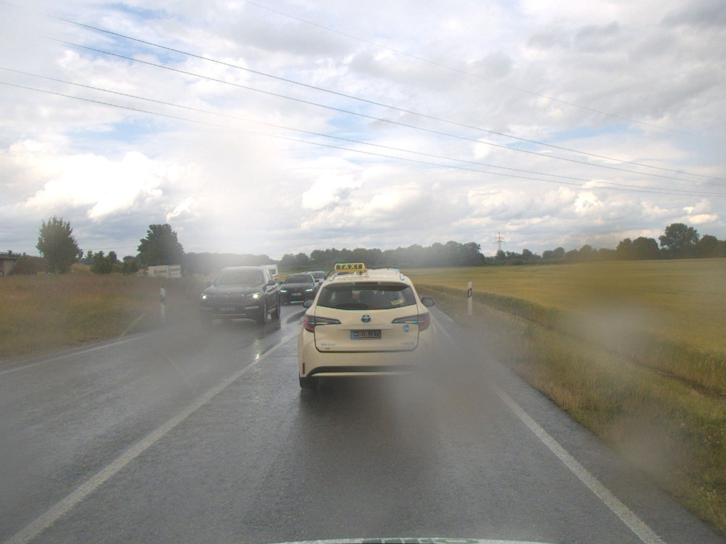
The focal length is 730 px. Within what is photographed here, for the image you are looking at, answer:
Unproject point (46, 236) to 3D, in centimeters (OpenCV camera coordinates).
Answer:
(-2778, -298, 6517)

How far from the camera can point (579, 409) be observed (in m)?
7.79

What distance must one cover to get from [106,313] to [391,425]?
20.5 metres

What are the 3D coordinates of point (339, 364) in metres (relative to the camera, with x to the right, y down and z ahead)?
(-0.26, 1.00, 8.32)

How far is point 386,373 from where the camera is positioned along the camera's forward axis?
843cm

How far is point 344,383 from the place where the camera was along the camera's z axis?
27.7 ft

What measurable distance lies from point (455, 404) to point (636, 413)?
2.03 metres

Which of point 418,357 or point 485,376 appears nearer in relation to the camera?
point 418,357

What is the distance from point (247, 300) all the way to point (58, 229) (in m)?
50.2

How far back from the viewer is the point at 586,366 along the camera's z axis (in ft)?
33.7

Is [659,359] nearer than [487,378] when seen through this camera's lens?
No

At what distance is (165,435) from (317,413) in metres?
1.71

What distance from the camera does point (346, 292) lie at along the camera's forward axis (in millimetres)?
8988

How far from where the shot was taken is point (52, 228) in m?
65.3

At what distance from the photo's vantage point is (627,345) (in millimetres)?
17896

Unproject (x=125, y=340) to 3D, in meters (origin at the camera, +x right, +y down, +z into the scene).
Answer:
(-5.37, 1.48, 16.72)

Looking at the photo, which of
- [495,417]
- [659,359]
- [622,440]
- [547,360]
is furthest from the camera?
[659,359]

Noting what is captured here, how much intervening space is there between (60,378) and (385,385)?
497 cm

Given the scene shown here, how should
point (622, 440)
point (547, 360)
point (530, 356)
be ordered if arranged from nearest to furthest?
1. point (622, 440)
2. point (547, 360)
3. point (530, 356)

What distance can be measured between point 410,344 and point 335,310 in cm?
95

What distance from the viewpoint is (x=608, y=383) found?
9.31 metres

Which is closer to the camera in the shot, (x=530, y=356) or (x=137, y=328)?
(x=530, y=356)

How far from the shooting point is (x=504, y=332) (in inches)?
659
